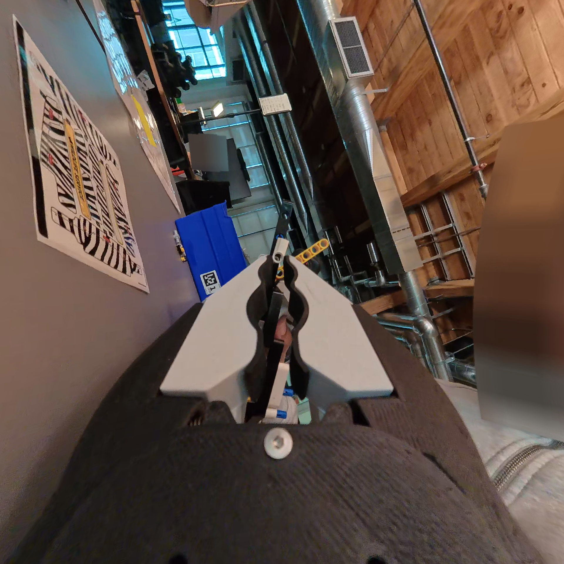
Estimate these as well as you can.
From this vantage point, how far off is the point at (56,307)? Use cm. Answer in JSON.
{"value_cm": 9.9}
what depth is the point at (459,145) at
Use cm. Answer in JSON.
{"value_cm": 254.2}
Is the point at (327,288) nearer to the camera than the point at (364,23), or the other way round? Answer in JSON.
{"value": "point at (327,288)"}
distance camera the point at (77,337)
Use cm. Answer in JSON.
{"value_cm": 10.6}
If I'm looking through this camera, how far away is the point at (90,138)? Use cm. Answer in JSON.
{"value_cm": 18.7}
